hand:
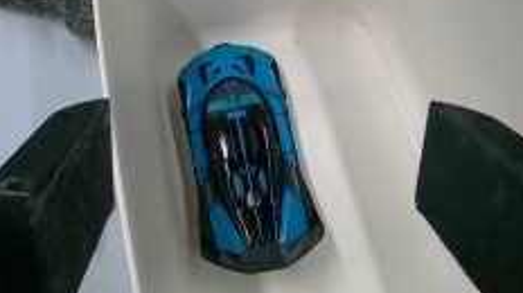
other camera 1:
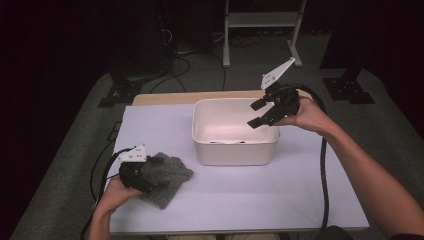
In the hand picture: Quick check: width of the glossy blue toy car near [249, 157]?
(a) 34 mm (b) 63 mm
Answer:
(b) 63 mm
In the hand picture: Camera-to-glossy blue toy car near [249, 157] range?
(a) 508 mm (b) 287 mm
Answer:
(b) 287 mm
